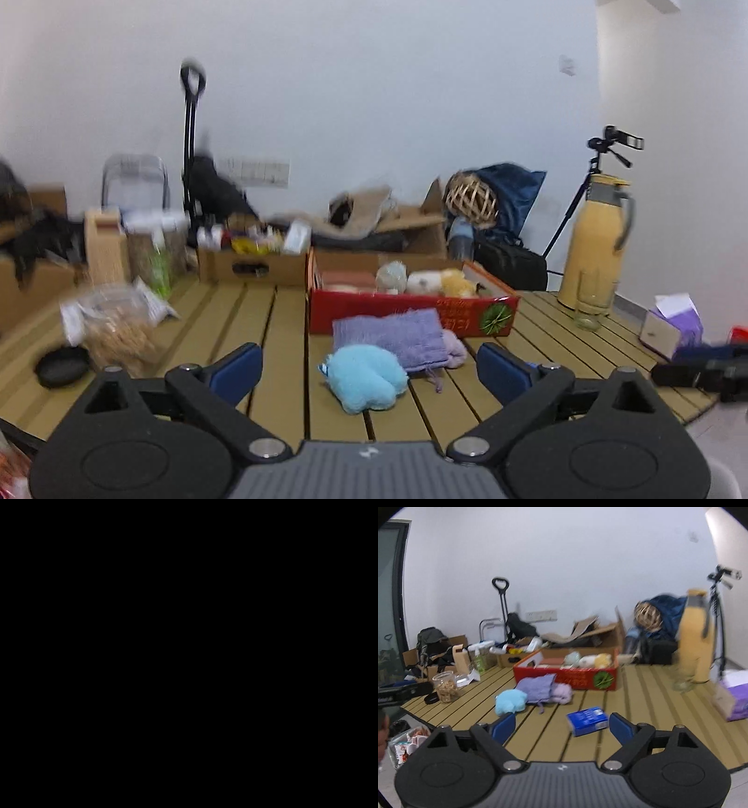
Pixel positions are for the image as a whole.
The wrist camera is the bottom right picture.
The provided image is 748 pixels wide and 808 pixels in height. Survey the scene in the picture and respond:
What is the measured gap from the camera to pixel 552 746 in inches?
11.81

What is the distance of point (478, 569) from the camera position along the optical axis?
1.23 m

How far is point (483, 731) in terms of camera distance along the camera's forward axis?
80mm

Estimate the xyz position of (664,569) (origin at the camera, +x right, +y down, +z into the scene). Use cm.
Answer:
(71.8, -74.7, 90.8)

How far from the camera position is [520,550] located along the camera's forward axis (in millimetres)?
1100

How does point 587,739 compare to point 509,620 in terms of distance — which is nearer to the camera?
point 587,739

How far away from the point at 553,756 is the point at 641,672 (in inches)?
18.04

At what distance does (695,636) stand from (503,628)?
4.518 ft

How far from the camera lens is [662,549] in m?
0.85

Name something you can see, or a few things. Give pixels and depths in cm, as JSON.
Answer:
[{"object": "blue packet", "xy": [587, 719], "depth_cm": 32.7}]

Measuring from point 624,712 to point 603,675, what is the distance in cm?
12.6

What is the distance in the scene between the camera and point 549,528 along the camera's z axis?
38.71 inches

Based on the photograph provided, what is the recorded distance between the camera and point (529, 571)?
45.72 inches

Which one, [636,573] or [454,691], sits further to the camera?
[636,573]

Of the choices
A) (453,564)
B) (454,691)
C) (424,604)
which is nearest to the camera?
(454,691)

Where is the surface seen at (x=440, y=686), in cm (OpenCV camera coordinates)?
(-41.4, 4.1, 47.0)

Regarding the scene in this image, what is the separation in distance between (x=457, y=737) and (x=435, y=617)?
2.17 meters

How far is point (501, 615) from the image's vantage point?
135.4cm
